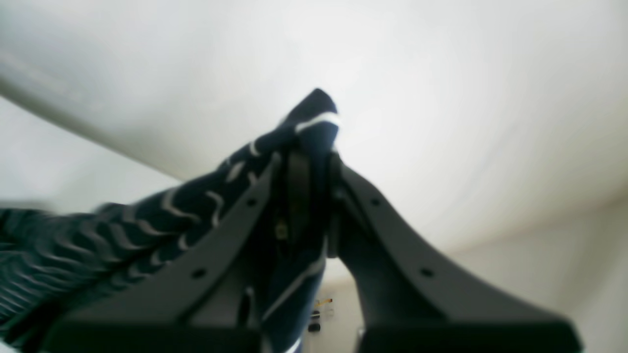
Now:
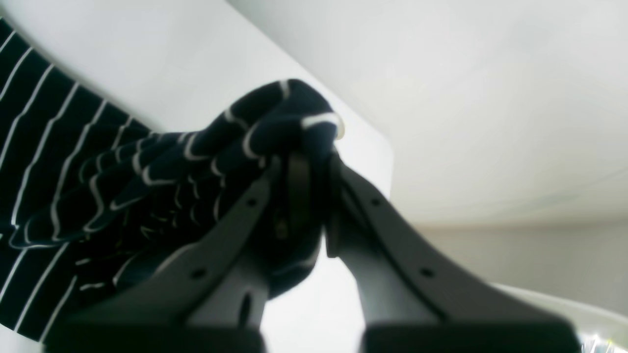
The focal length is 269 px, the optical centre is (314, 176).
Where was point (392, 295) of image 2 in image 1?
on the gripper
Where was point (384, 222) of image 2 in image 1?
on the gripper
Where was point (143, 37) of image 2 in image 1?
out of view
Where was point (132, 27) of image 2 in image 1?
out of view
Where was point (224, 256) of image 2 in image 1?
on the gripper
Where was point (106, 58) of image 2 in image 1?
out of view
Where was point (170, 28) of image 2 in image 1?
out of view
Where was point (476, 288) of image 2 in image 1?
on the gripper
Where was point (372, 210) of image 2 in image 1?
on the gripper
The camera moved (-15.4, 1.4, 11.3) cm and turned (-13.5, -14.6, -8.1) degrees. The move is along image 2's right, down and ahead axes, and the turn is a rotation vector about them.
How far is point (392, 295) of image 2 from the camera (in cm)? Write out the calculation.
In image 1: it moves with the camera, so can't triangulate
Estimated depth ~ 6.3 cm
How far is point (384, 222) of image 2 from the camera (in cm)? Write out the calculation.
In image 1: it moves with the camera, so can't triangulate
Estimated depth ~ 7.5 cm
